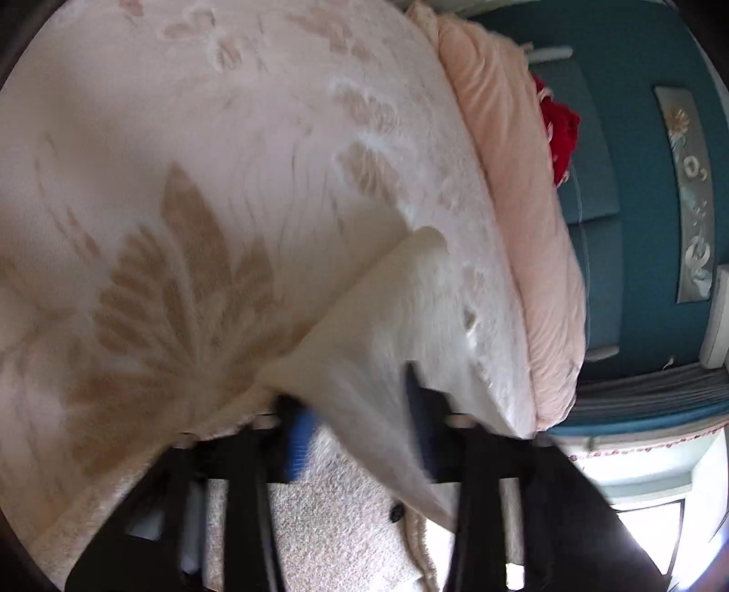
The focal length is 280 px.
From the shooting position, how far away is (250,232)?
0.400ft

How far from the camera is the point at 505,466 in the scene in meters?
0.055

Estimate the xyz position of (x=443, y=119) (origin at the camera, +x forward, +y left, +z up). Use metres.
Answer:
(0.379, -0.131, 0.288)

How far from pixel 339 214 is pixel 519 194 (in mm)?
566

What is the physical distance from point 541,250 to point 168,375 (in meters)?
0.761

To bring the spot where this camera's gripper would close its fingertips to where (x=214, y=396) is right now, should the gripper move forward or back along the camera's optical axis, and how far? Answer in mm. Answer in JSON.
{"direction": "back", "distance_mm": 29}

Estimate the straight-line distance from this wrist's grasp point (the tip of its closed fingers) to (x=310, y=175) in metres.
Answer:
0.114

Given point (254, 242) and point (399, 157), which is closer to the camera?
point (254, 242)

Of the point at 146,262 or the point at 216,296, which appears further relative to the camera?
the point at 216,296

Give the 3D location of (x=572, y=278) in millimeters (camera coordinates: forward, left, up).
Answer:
(931, -878, 75)

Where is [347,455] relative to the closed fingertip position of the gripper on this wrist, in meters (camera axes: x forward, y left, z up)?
(0.024, 0.010, -0.064)

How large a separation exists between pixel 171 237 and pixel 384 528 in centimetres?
24.8

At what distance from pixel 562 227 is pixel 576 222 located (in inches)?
32.95

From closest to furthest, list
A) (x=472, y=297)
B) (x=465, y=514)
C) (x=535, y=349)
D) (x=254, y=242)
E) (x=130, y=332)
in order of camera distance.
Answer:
(x=465, y=514), (x=130, y=332), (x=254, y=242), (x=472, y=297), (x=535, y=349)

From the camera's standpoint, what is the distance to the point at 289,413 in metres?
0.085

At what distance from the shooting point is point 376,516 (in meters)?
0.168

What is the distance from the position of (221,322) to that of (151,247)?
4.4 centimetres

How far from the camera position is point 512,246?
63.2cm

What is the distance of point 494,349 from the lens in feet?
1.469

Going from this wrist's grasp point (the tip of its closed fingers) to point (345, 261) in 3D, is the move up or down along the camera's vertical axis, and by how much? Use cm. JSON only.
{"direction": "up", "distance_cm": 5.6}

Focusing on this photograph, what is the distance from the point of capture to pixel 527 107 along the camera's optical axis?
19.20 inches

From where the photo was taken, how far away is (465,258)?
0.357 metres

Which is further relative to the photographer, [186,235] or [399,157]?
[399,157]

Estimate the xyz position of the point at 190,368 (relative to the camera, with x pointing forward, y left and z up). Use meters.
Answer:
(0.095, 0.070, -0.029)

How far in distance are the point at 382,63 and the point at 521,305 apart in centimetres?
74.3

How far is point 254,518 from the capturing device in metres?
0.042

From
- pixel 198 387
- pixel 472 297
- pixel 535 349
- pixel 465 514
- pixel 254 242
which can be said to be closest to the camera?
pixel 465 514
